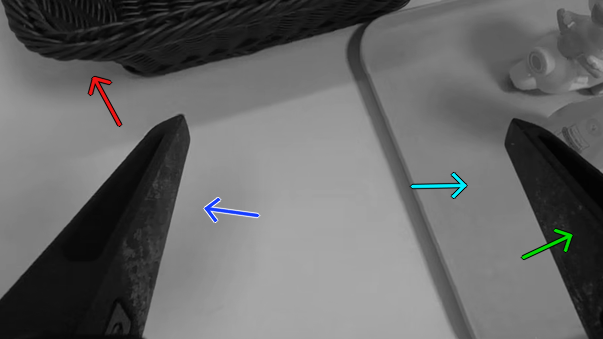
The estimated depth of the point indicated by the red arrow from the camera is 32.7 cm.
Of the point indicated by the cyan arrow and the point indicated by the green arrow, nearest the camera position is the point indicated by the green arrow.
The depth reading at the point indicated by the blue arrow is 29.9 cm.
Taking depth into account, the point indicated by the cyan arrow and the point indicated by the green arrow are 22.0 cm apart.
